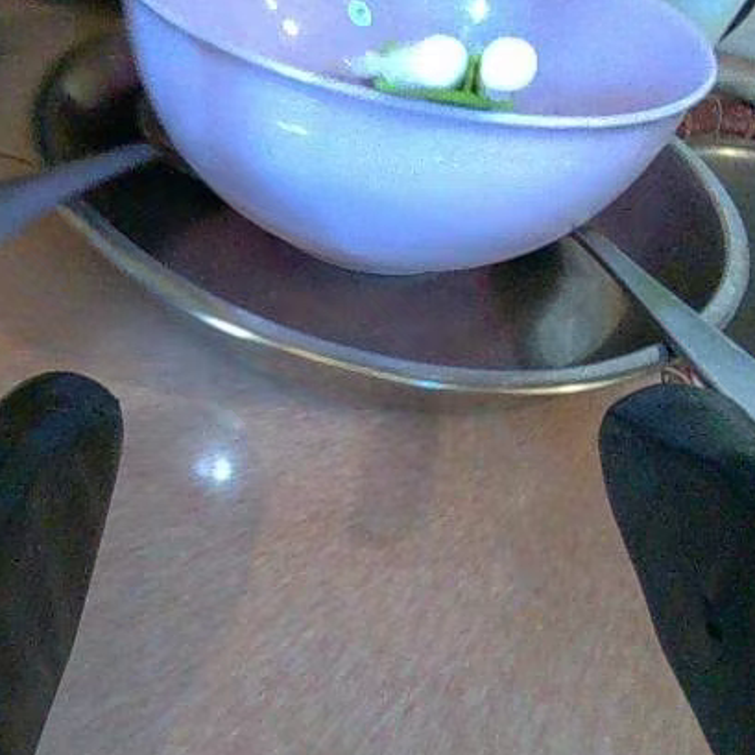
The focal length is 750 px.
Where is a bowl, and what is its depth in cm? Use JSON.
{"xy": [418, 143], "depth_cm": 12.7}
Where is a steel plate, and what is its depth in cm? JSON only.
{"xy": [455, 333], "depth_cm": 19.1}
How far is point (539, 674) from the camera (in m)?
0.135
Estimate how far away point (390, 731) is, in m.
0.123
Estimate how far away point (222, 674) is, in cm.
12.5
